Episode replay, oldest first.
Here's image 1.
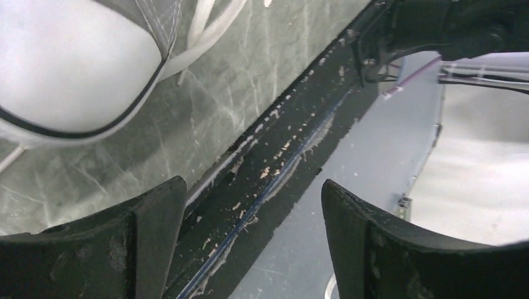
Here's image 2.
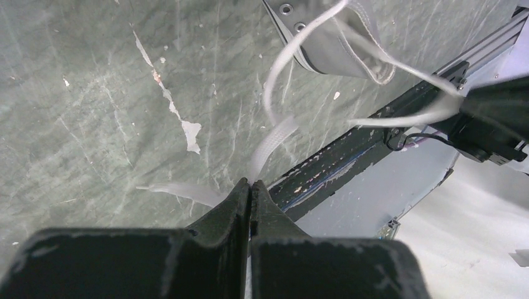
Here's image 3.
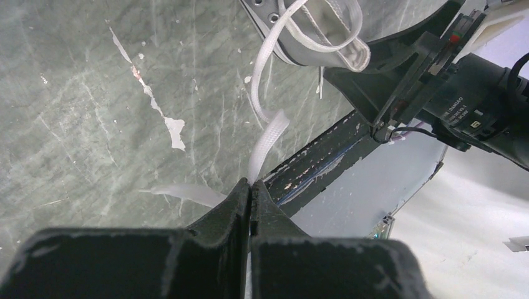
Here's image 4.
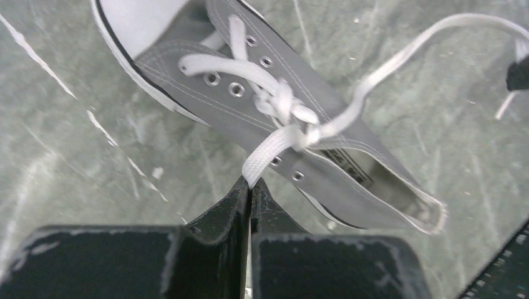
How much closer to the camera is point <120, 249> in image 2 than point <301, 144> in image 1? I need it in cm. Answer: 24.7
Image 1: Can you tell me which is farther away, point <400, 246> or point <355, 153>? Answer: point <355, 153>
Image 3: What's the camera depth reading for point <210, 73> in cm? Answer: 22.7
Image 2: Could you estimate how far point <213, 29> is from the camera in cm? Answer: 19.3
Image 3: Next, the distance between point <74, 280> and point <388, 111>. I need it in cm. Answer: 27.0
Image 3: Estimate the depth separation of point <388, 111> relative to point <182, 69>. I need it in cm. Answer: 4.4
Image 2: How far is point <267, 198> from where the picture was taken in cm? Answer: 11.0
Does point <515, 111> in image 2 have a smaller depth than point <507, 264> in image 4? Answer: Yes
